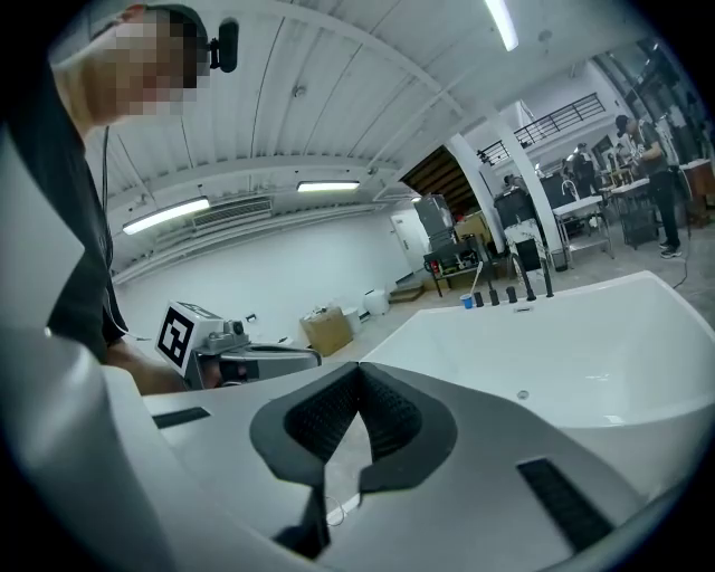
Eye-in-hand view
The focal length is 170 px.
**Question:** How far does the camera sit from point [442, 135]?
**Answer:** I'd estimate 2.23 meters.

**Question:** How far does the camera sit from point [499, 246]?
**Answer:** I'd estimate 2.47 meters.

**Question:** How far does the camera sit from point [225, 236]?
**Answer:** I'd estimate 2.41 meters.

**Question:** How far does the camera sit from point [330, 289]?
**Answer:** I'd estimate 3.70 meters.

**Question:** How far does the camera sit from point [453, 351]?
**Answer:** I'd estimate 1.00 meters.

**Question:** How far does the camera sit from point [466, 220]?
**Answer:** I'd estimate 2.64 meters.

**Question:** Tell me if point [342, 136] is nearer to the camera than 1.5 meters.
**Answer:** no

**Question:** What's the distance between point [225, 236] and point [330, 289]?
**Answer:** I get 2.32 meters.

